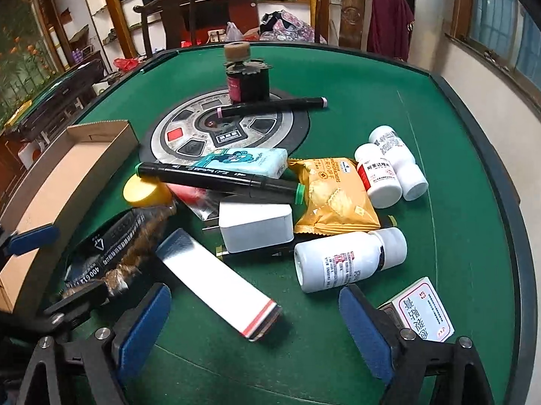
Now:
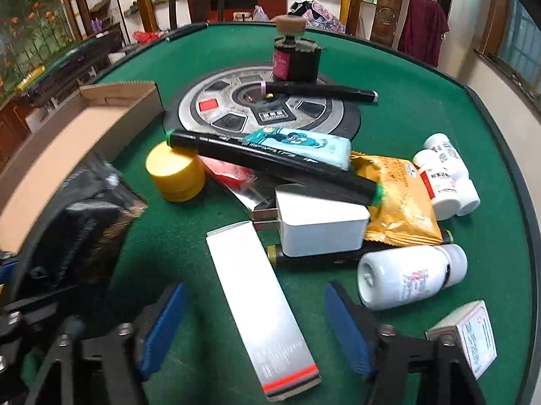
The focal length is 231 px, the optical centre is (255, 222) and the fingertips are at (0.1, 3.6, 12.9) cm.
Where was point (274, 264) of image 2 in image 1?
[223, 261]
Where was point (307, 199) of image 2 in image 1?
[244, 206]
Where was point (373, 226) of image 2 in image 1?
[303, 221]
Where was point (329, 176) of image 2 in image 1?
[257, 184]
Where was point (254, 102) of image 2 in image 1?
[215, 126]
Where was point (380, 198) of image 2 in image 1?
[302, 196]
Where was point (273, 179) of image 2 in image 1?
[218, 193]
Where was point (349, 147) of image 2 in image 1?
[282, 156]
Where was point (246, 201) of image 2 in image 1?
[202, 214]
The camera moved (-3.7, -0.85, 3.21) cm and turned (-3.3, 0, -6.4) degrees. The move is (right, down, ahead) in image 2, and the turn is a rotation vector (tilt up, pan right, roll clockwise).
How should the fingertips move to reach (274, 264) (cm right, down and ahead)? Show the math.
In image 1: (223, 261)
Lens distortion: small
With the camera's turn undone = (223, 261) rotated by (3.3, 0, 6.4) degrees = (220, 244)
Disparity in x = 220 - 274 = -54 px
Pixels from centre = 220 - 255 = -35 px
Depth = (focal length · move right - pixels from centre · move ahead) / disparity = (231 · (-3.7) - (-35) · 3.21) / (-54) = (-854.7 - (-112.35)) / (-54) = -742.35 / (-54) = 13.7 cm
Right of the camera = (x - centre x) · depth / focal length = (274 - 255) · 13.7 / 231 = 1.1 cm
Down from the camera = (y - centre y) · depth / focal length = (264 - 222) · 13.7 / 231 = 2.5 cm
From the fingertips = (right, down, depth) - fingertips = (1.1, 2.5, 13.7) - (0.1, 3.6, 12.9) = (1.0, -1.1, 0.8) cm
If I closed now, would that point be between the fingertips? maybe
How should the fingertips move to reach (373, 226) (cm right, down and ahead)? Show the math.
In image 1: (303, 221)
Lens distortion: too large to triangulate
Depth by eye ≈ 12.5 cm
Right of the camera ≈ 7.1 cm
Down from the camera ≈ 0.3 cm
From the fingertips = (right, down, depth) - fingertips = (7.1, 0.3, 12.5) - (0.1, 3.6, 12.9) = (7.0, -3.3, -0.4) cm
If I closed now, would that point be between the fingertips? no
